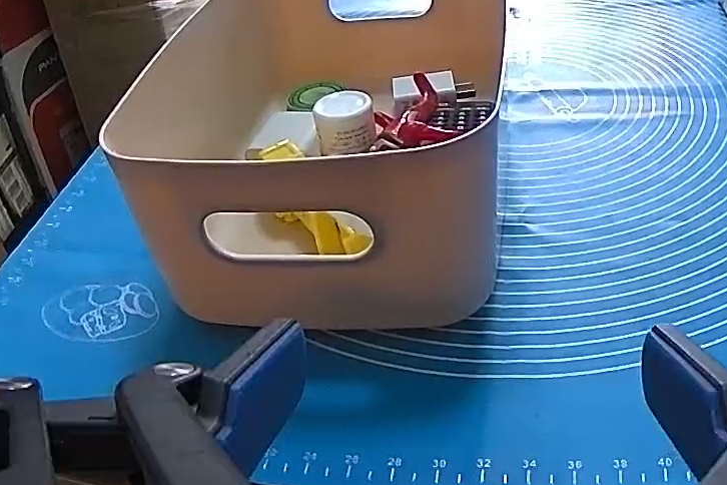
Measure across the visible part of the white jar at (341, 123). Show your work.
True size ≈ 3.7 cm
Edge pixels: (315, 129), (375, 117)
Size in pixels = √((375 − 315)² + (129 − 117)²) = 61 px
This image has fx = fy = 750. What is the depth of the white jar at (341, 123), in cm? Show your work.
Depth = focal length × true size / size in pixels = 750 × 3.7 / 61 = 45.5 cm
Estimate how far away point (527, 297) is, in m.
0.388
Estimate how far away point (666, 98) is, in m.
0.555
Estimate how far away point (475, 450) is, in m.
0.309
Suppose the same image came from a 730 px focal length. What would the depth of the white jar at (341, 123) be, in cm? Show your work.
Depth = focal length × true size / size in pixels = 730 × 3.7 / 61 = 44.3 cm
